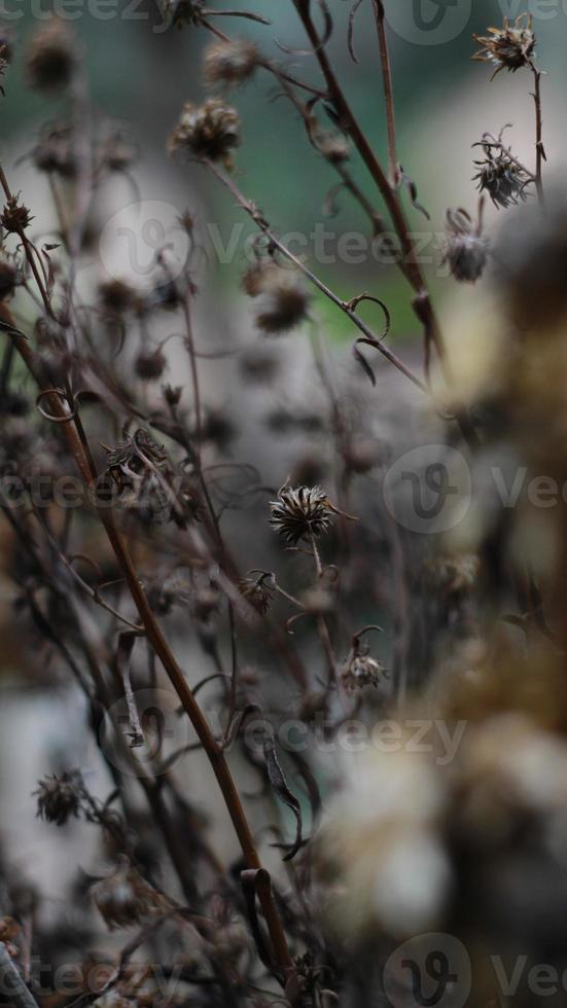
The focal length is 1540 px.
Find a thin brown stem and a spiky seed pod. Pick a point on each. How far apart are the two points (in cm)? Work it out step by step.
Thin brown stem: at (314, 278), depth ≈ 36.8 cm
Spiky seed pod: at (127, 897), depth ≈ 37.8 cm
Gap across the image ≈ 15.8 cm
Depth gap = 37.8 - 36.8 = 1.0 cm
Total distance = √(gap across the image² + depth gap²) = √(15.8² + 1.0²) = 15.8 cm
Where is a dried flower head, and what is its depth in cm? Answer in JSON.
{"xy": [464, 247], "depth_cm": 37.1}
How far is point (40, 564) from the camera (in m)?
0.432
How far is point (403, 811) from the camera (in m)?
0.290
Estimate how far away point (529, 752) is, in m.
0.281
